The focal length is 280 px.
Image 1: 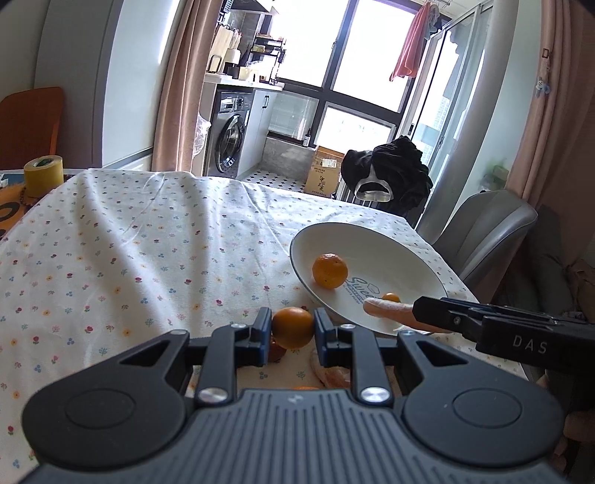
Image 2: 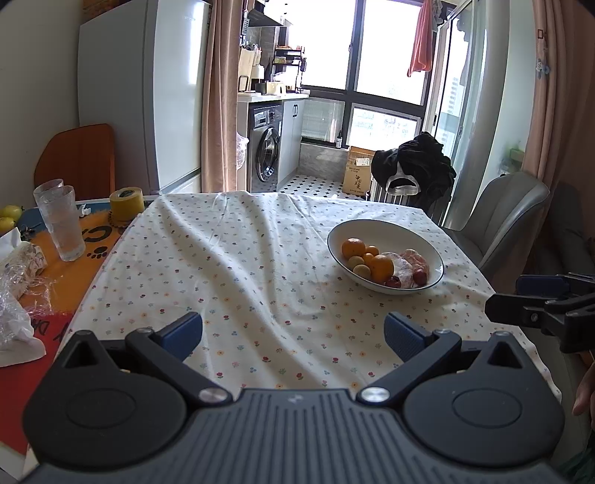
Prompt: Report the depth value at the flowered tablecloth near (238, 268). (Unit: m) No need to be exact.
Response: 0.42 m

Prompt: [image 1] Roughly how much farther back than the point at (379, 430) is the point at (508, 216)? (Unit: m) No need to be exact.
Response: 0.81 m

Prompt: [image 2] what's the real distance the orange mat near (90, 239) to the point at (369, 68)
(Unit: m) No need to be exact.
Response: 2.85 m

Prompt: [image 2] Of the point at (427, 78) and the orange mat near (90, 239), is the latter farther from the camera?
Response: No

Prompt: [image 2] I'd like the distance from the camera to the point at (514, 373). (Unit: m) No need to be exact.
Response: 0.05 m

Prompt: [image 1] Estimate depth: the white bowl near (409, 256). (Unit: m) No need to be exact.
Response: 0.37 m

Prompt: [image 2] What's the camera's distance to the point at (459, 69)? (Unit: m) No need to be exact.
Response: 1.59 m

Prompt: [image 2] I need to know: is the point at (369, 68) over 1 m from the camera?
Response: Yes

